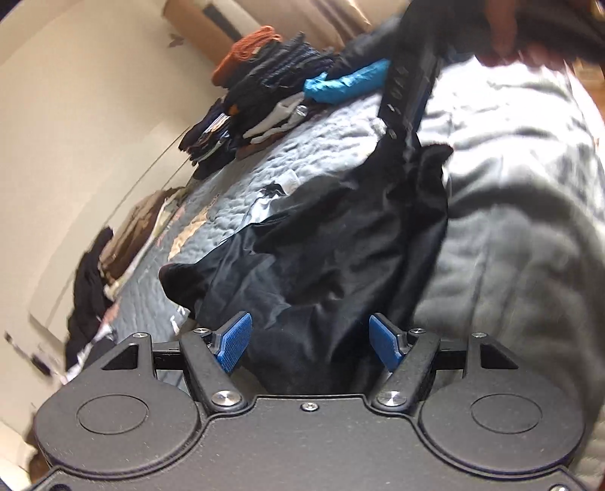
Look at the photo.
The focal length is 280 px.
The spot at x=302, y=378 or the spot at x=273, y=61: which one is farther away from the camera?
The spot at x=273, y=61.
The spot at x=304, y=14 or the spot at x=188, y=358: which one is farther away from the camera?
The spot at x=304, y=14.
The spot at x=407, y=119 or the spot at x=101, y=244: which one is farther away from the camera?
The spot at x=101, y=244.
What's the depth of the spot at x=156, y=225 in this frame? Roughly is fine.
Maybe 130 cm.
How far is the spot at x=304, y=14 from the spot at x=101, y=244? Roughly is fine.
Close to 160 cm.
